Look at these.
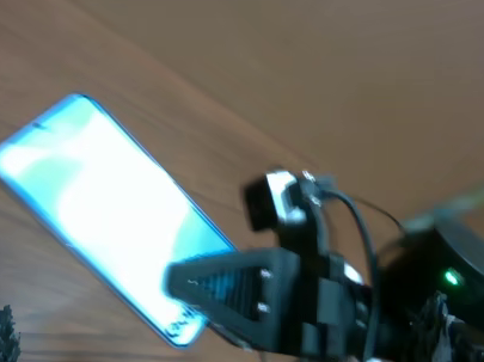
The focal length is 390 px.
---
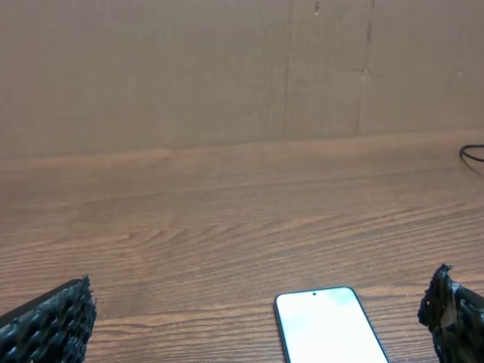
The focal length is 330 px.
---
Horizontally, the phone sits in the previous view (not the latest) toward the left.
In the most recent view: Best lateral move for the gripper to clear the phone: left.
